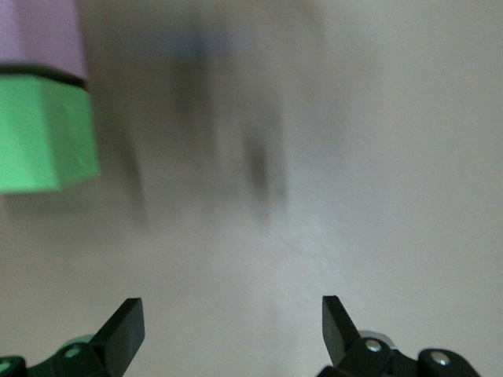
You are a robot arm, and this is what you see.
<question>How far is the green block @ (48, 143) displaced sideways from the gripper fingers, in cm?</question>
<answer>Left 9.7 cm.</answer>
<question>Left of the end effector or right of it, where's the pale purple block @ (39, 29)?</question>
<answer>Left.</answer>
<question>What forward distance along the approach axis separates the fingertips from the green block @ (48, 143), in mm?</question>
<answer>Roughly 5 mm.</answer>
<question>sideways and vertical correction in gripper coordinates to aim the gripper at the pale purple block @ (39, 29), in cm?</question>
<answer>Left 11.3 cm, then up 15.1 cm.</answer>
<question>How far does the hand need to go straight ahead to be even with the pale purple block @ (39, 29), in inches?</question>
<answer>Roughly 1.2 in.</answer>
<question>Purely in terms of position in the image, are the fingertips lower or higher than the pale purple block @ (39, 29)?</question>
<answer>Lower.</answer>
